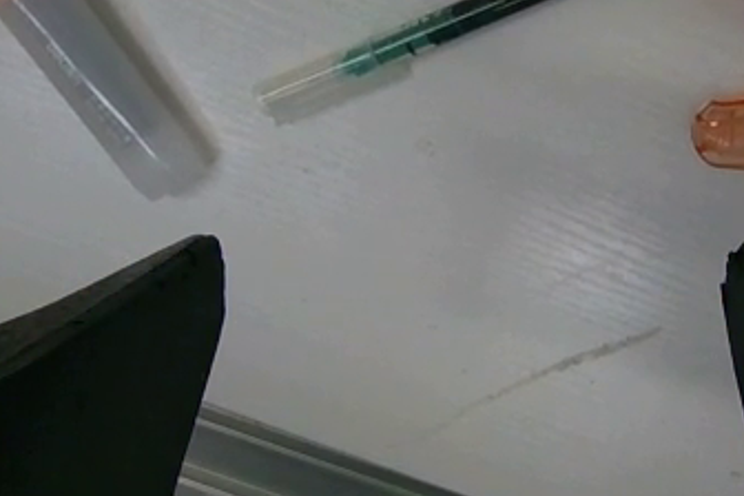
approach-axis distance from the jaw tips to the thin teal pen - 10 cm
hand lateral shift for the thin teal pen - 3 cm to the left
